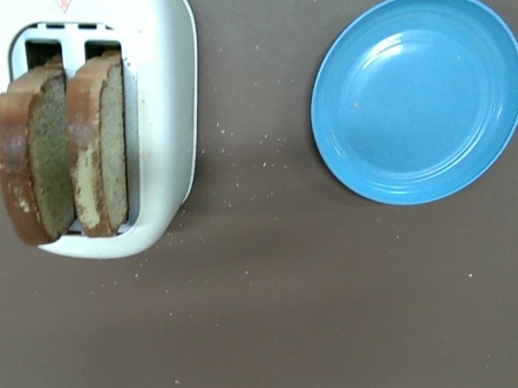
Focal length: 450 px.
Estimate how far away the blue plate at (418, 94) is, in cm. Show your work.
Physical span ≈ 19.8 cm
Opposite edges: (348, 27), (489, 167)
Apparent span = √((489 - 348)² + (167 - 27)²) = 199 px
Distance = focal length · physical span / apparent span = 450 · 19.8 / 199 = 44.8 cm
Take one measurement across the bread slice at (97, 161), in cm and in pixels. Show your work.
Physical span ≈ 11.1 cm
Opposite edges: (93, 57), (100, 237)
Apparent span = √((100 - 93)² + (237 - 57)²) = 180 px
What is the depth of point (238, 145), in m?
0.476
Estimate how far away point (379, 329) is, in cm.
53.9
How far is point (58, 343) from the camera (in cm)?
57.6
